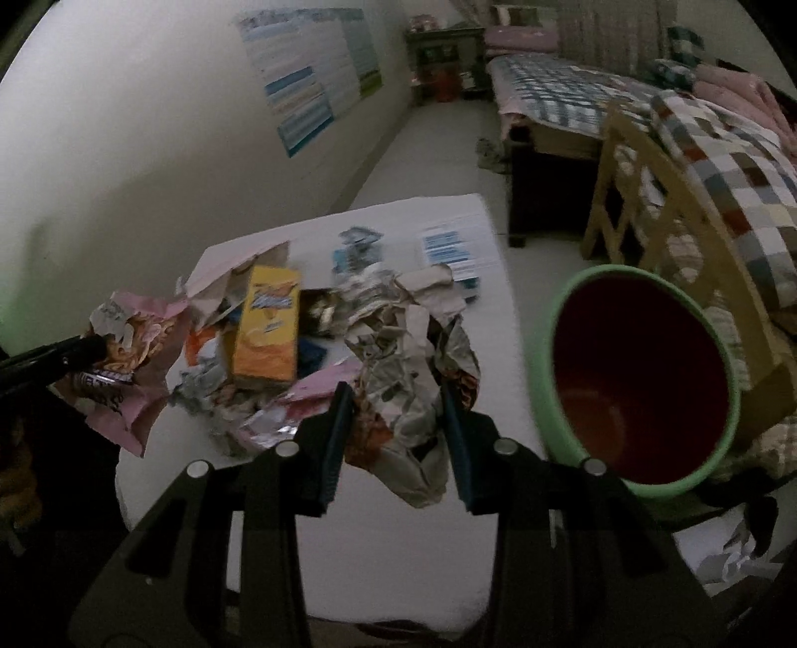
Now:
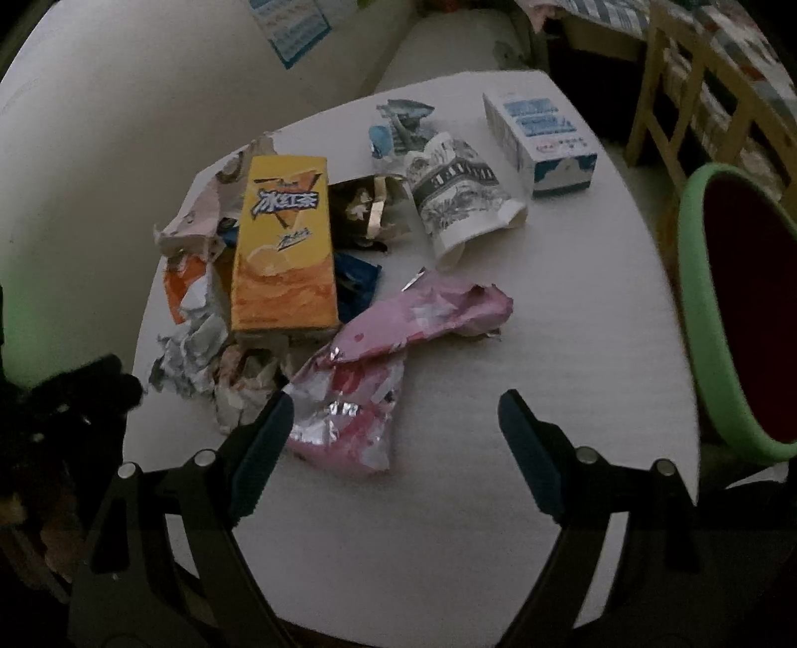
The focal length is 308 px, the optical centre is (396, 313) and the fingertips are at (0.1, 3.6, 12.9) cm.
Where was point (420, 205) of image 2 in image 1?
[354, 311]
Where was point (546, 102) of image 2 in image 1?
[455, 235]
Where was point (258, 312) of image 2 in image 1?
[249, 366]
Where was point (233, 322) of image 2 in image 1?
[233, 370]
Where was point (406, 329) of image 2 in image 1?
[330, 386]
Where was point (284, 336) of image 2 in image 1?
[262, 383]
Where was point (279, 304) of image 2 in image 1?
[261, 363]
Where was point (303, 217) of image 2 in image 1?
[281, 313]
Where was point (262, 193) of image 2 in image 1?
[257, 294]
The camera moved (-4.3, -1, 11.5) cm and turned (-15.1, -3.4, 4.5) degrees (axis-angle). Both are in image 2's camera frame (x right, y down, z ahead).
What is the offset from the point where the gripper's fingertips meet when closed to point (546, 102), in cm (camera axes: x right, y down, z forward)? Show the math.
Same point in image 1: (455, 235)
Lens distortion: too large to triangulate
Depth ≈ 18.0 cm
Right of the camera ≈ 12.0 cm
Down from the camera ≈ -16.7 cm
Offset = (right, down, depth) - fingertips = (12.0, -16.7, 18.0) - (0.1, 3.6, 12.9) = (11.9, -20.3, 5.1) cm
Would the fingertips close on that exact spot? no
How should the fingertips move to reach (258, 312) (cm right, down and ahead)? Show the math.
Same point in image 1: (249, 366)
Lens distortion: too large to triangulate
Depth ≈ 14.4 cm
Right of the camera ≈ -6.9 cm
Down from the camera ≈ 0.0 cm
Offset = (right, down, depth) - fingertips = (-6.9, 0.0, 14.4) - (0.1, 3.6, 12.9) = (-7.0, -3.6, 1.5) cm
Would the fingertips close on that exact spot? no
